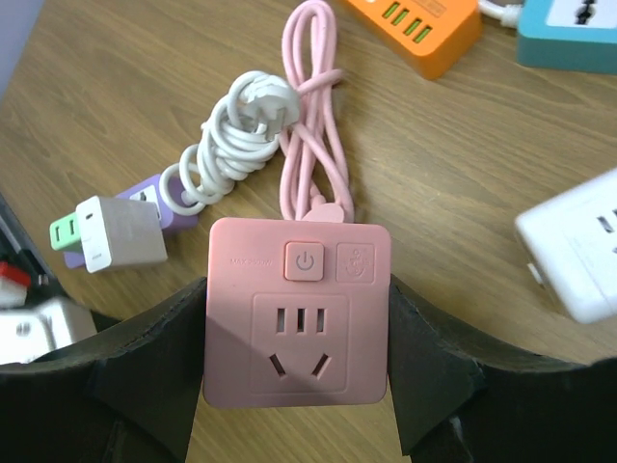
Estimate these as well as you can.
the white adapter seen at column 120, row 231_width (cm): 6.1
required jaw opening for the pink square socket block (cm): 5.8
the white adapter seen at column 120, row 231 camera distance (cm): 30.0
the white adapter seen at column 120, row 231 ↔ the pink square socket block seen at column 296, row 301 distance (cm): 23.2
